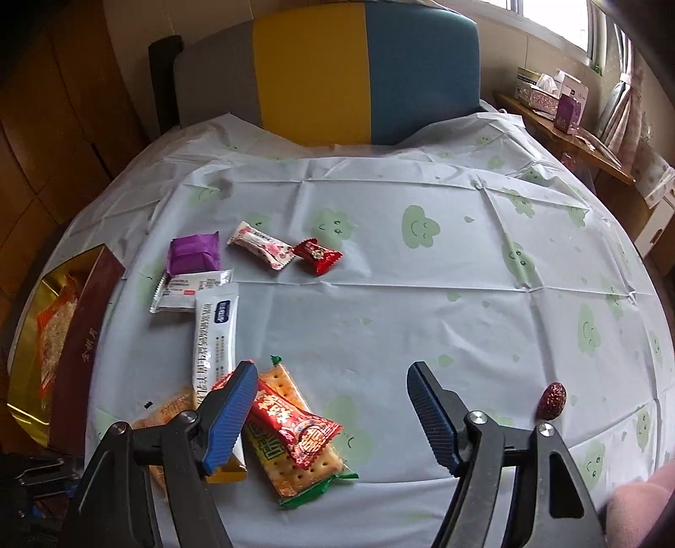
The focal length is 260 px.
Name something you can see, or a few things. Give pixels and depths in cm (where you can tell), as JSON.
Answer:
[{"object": "orange cracker pack", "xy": [292, 467]}, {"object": "red foil snack packet", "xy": [295, 426], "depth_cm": 13.8}, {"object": "small dark-red dried date", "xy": [552, 401]}, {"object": "long white sachet", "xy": [215, 333], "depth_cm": 19.9}, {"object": "table", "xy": [422, 304], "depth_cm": 21.9}]

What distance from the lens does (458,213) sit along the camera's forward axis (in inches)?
10.91

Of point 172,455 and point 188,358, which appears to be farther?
point 188,358

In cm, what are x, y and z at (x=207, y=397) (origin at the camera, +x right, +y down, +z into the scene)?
(-4.5, 3.7, 8.1)

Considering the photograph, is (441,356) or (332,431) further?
(441,356)

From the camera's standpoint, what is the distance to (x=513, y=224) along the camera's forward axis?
0.858 ft

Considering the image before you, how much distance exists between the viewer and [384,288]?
0.757 feet

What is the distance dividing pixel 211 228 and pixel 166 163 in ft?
1.144

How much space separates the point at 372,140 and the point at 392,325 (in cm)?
76.8

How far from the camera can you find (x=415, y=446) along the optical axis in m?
0.154

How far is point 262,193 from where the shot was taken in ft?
1.049

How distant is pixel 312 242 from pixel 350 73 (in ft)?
2.366

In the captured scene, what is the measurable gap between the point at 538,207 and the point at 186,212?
1.693ft

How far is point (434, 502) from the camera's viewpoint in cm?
12.7

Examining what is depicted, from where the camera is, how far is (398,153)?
0.613 m

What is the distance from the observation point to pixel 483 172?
1.065 feet

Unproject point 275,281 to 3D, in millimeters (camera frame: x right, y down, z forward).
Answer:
(-53, -12, 244)

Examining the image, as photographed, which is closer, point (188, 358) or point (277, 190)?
point (188, 358)
